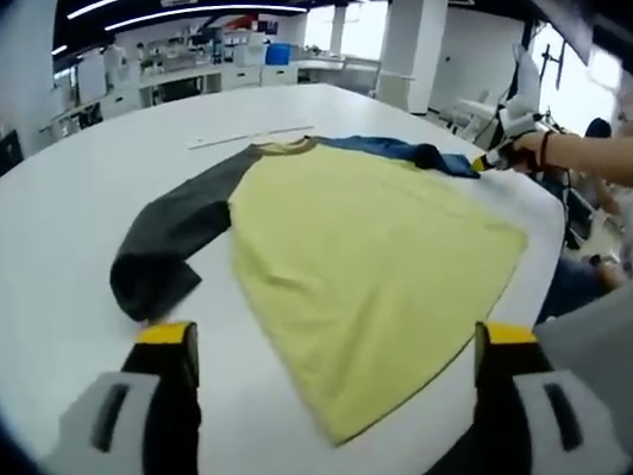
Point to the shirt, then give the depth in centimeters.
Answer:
(358, 262), 25.1 centimeters

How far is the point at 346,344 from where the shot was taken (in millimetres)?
186

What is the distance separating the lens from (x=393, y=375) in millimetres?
166

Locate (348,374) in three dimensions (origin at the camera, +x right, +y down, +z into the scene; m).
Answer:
(0.022, 0.103, 0.167)

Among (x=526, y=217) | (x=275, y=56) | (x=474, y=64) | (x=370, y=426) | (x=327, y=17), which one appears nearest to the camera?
(x=370, y=426)

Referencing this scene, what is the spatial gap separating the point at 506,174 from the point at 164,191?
0.731 meters

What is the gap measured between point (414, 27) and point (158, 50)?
5.469 m

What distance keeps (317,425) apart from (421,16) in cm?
477.8

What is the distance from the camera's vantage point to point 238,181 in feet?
1.144

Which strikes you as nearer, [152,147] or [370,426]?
[370,426]

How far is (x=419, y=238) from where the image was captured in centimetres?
28.3

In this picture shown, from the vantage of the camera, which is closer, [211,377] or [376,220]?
[211,377]

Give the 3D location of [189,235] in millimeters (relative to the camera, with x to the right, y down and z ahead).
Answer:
(-143, -1, 258)

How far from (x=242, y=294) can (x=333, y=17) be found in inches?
282.61

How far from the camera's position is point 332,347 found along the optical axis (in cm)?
18.4

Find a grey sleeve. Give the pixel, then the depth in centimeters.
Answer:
(168,244), 23.3 centimeters

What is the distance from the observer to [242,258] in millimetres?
243

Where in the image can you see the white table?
(49, 238)

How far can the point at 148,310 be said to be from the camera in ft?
0.583

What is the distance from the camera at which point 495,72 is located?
2.914m
